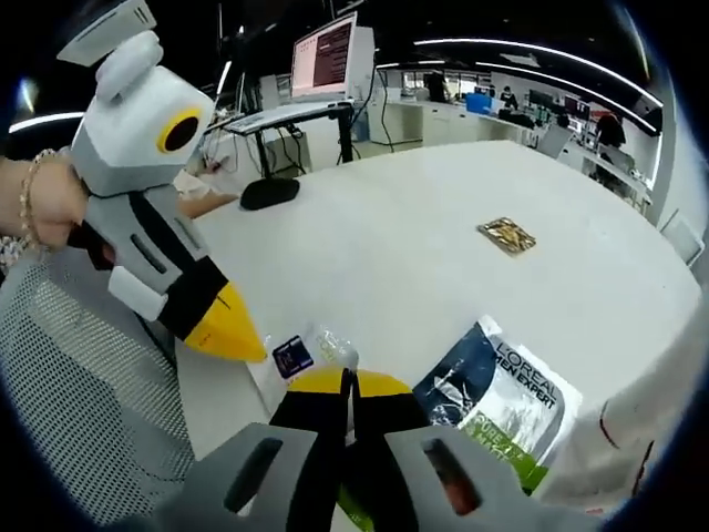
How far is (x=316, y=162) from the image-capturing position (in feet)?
6.19

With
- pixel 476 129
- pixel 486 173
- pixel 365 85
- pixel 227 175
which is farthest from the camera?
pixel 365 85

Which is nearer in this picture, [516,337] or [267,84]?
[516,337]

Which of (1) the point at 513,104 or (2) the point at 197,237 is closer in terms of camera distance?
(2) the point at 197,237

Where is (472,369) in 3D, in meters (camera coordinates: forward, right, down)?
(0.128, 0.079, 0.067)

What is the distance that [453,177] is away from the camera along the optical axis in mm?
379

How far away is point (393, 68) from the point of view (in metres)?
3.69

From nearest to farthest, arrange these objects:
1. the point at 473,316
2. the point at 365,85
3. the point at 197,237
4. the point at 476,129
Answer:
the point at 197,237
the point at 473,316
the point at 476,129
the point at 365,85

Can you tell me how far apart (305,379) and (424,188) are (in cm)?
33.4

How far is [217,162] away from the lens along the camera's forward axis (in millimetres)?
1375

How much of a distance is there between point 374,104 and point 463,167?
332.3cm

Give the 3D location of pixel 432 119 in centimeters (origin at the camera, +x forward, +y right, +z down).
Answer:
(226.5, 97.0, -176.0)

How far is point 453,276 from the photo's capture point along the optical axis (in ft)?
0.65

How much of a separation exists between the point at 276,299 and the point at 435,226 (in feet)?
0.63

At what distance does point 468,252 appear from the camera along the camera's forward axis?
0.22 meters

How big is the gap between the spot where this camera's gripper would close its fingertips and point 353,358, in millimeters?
17

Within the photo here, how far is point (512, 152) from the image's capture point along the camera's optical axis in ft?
1.89

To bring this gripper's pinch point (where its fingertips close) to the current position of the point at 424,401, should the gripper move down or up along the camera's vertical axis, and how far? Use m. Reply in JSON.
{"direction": "down", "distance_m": 0.025}

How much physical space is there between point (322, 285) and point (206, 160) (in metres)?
1.73

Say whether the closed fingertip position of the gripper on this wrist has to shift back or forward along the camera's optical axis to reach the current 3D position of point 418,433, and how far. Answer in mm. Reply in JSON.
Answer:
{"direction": "back", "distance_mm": 73}

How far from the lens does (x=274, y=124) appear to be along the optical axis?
1.260 feet

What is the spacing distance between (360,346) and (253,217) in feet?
0.84

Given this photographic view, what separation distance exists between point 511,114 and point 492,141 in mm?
1811

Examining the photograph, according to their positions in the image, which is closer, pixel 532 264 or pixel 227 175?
pixel 532 264

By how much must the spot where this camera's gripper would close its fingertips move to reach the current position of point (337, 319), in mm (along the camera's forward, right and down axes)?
(49, -22, -15)

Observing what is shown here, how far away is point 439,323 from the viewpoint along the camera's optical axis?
6.47 inches

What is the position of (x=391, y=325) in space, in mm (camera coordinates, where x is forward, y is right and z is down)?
(168, 30, 43)
